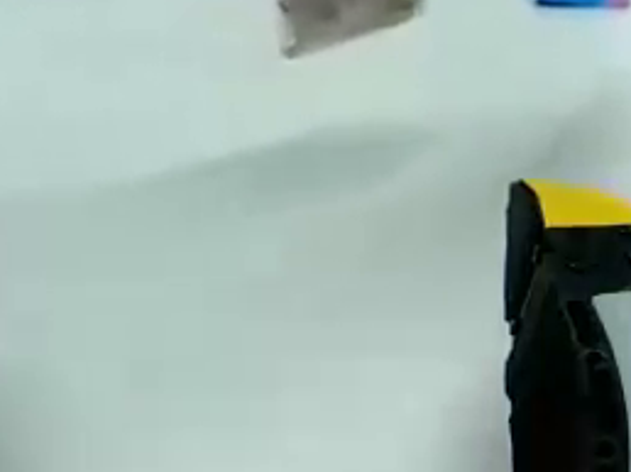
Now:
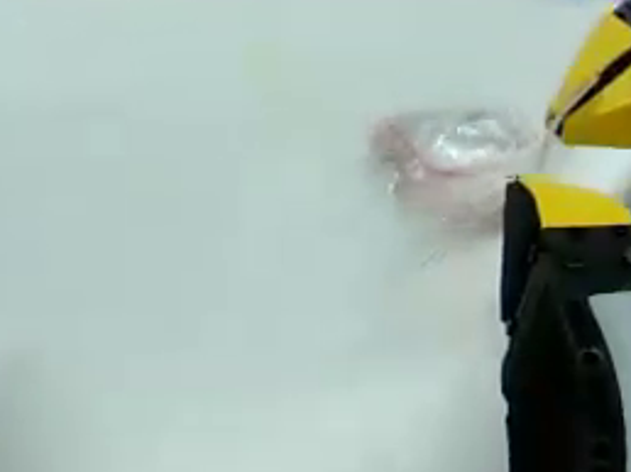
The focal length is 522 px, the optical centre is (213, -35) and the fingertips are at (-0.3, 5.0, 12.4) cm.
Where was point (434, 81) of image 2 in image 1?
[434, 96]
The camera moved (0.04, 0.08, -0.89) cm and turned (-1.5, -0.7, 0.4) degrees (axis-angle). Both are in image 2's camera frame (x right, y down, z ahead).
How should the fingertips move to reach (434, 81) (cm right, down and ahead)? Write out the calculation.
Same point in image 1: (434, 96)
Lens distortion: too large to triangulate
Depth ≈ 29.9 cm
Right of the camera ≈ 13.8 cm
Down from the camera ≈ 7.3 cm
Offset = (right, down, depth) - fingertips = (13.8, 7.3, 29.9) - (-0.3, 5.0, 12.4) = (14.1, 2.3, 17.5) cm
If I closed now, would that point be between the fingertips? no
